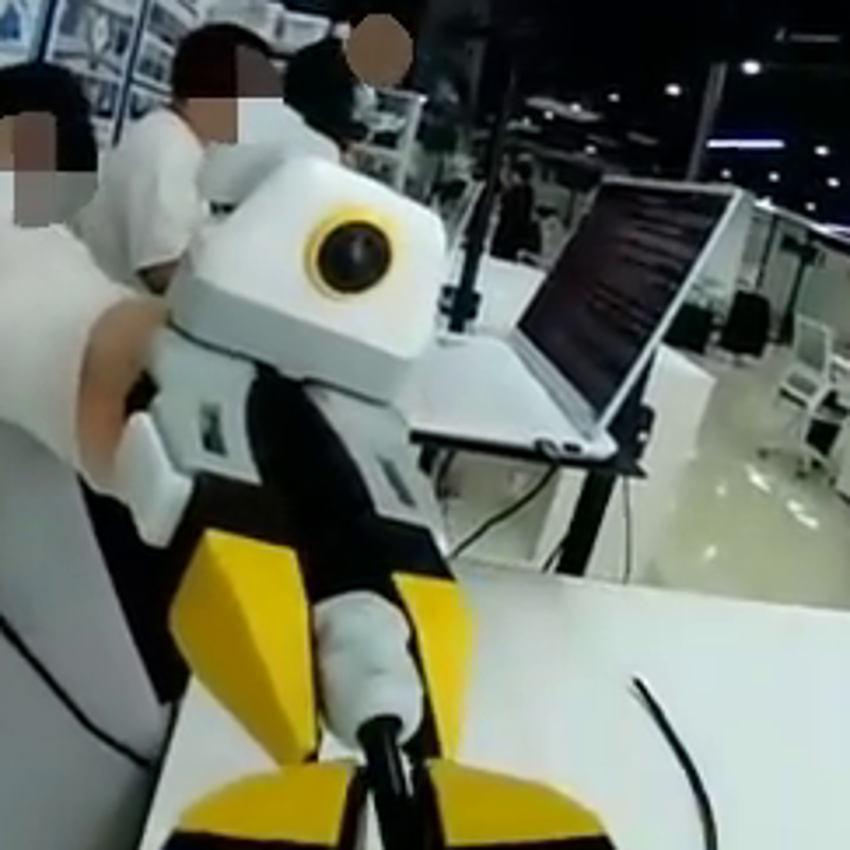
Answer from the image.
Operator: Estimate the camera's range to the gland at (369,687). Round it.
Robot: 13 cm
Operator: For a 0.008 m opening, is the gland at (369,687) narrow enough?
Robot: no
